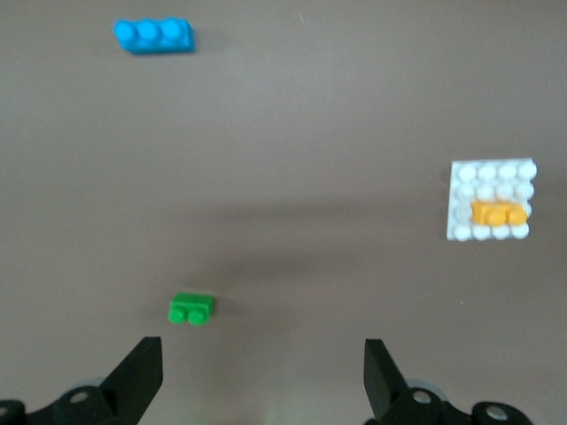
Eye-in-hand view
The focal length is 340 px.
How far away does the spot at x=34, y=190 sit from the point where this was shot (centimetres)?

The spot at x=34, y=190 sits about 55.2 cm away.

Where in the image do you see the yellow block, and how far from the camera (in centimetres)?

x=498, y=214, 52.2 cm

